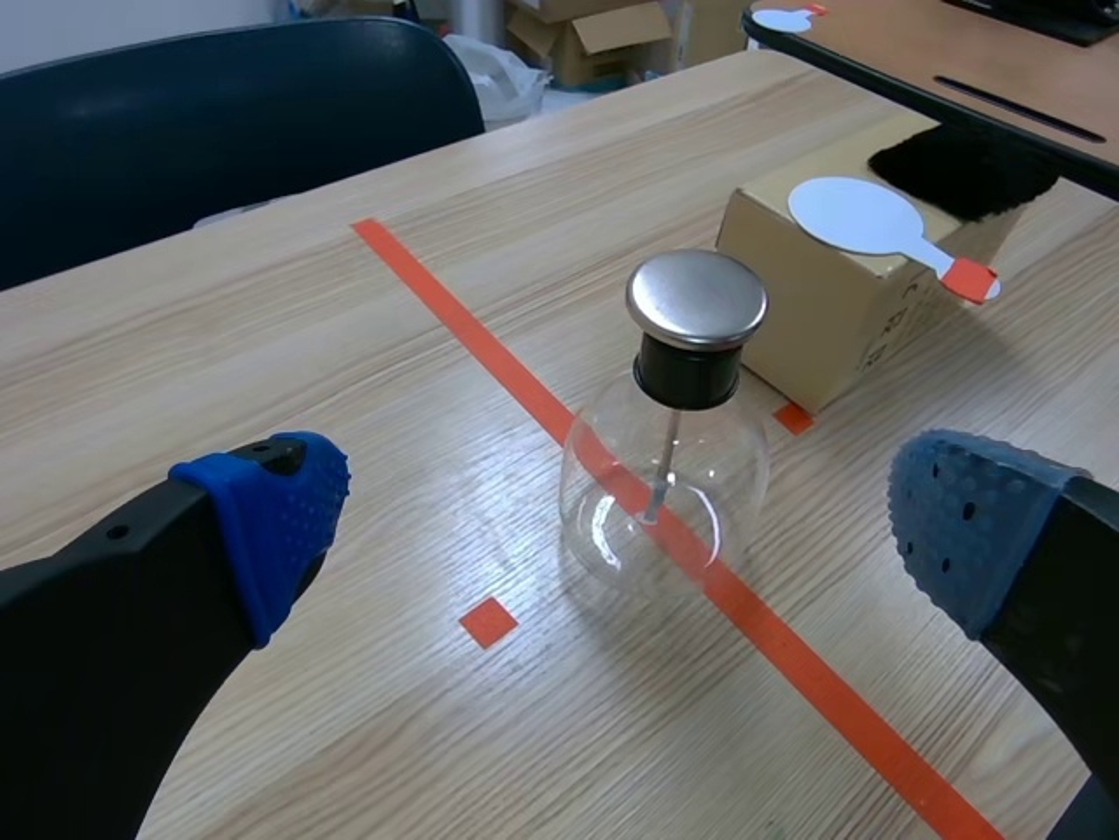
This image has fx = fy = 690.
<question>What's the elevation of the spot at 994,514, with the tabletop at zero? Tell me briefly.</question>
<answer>Its height is 23.4 cm.</answer>
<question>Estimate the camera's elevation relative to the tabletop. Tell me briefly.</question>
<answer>It's 30.2 cm up.</answer>
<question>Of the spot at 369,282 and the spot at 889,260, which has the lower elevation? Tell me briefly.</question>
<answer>The spot at 369,282 is lower.</answer>
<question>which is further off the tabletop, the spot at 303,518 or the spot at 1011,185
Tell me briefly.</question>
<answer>The spot at 303,518 is higher.</answer>
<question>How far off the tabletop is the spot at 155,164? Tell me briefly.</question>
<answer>It's 2.2 cm up.</answer>
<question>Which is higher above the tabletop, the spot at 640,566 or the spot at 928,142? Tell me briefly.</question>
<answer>It's the spot at 928,142.</answer>
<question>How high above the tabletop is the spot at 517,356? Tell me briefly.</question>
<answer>Its height is 0.0 cm.</answer>
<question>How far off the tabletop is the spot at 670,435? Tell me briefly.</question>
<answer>It's 9.9 cm up.</answer>
